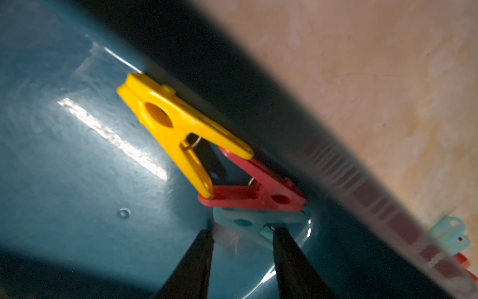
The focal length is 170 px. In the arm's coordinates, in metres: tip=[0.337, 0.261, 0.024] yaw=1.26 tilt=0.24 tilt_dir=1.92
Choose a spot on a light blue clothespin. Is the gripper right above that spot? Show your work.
Light blue clothespin: pixel (248, 222)
Going straight down, the gripper lands at: (238, 234)
Offset right in the picture ≈ 0.006 m
Offset up in the picture ≈ 0.008 m
Picture right, in the arm's axes = (cos(yaw), sin(yaw)) = (cos(1.26), sin(1.26)) = (0.306, 0.952)
Picture up, in the arm's axes = (-sin(yaw), cos(yaw)) = (-0.952, 0.306)
Move = offset right × picture right + offset up × picture up = 0.006 × (0.306, 0.952) + 0.008 × (-0.952, 0.306) = (-0.006, 0.008) m
Target = tip + move = (0.337, 0.261) + (-0.006, 0.008) = (0.331, 0.269) m
Distance to move = √((-0.006)² + 0.008²) = 0.010 m
Lined up (within 0.02 m)? 0.010 < 0.02, so yes
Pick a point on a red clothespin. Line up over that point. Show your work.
Red clothespin: pixel (258, 191)
Going straight down, the gripper lands at: (238, 234)
Offset right in the picture ≈ 0.009 m
Offset up in the picture ≈ 0.029 m
Picture right, in the arm's axes = (cos(yaw), sin(yaw)) = (cos(1.26), sin(1.26)) = (0.306, 0.952)
Picture up, in the arm's axes = (-sin(yaw), cos(yaw)) = (-0.952, 0.306)
Move = offset right × picture right + offset up × picture up = 0.009 × (0.306, 0.952) + 0.029 × (-0.952, 0.306) = (-0.025, 0.017) m
Target = tip + move = (0.337, 0.261) + (-0.025, 0.017) = (0.312, 0.278) m
Distance to move = √((-0.025)² + 0.017²) = 0.030 m
Lined up before moving (within 0.02 m)? 0.030 ≥ 0.02, so no
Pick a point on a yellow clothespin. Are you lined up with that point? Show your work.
Yellow clothespin: pixel (178, 128)
Going straight down, the gripper lands at: (238, 234)
Offset right in the picture ≈ -0.027 m
Offset up in the picture ≈ 0.064 m
Picture right, in the arm's axes = (cos(yaw), sin(yaw)) = (cos(1.26), sin(1.26)) = (0.306, 0.952)
Picture up, in the arm's axes = (-sin(yaw), cos(yaw)) = (-0.952, 0.306)
Move = offset right × picture right + offset up × picture up = -0.027 × (0.306, 0.952) + 0.064 × (-0.952, 0.306) = (-0.069, -0.006) m
Target = tip + move = (0.337, 0.261) + (-0.069, -0.006) = (0.268, 0.255) m
Distance to move = √((-0.069)² + (-0.006)²) = 0.069 m
Lined up (within 0.02 m)? 0.069 ≥ 0.02, so no
